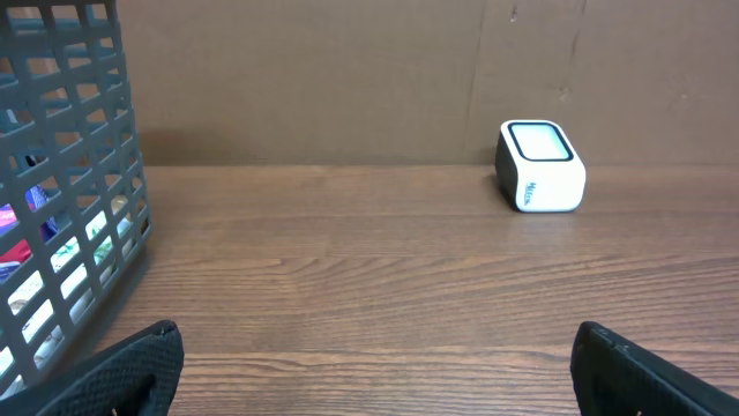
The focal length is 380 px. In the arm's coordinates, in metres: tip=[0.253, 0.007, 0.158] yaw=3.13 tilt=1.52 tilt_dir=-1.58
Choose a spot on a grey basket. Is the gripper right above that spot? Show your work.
Grey basket: pixel (71, 151)
Spot straight below the gripper: below the picture
Error right in the picture ≈ -0.215 m
Error up in the picture ≈ 0.185 m
Picture right, in the arm's axes = (cos(yaw), sin(yaw)) = (cos(3.13), sin(3.13)) = (-1.000, 0.012)
Picture up, in the arm's axes = (-sin(yaw), cos(yaw)) = (-0.012, -1.000)
Move = error right · picture right + error up · picture up = -0.215 · (-1.000, 0.012) + 0.185 · (-0.012, -1.000) = (0.213, -0.188) m
Goal = tip + move = (0.253, 0.007) + (0.213, -0.188) = (0.466, -0.181) m
Distance to move = √(0.213² + (-0.188)²) = 0.284 m
Lined up (within 0.02 m)? 0.284 ≥ 0.02, so no
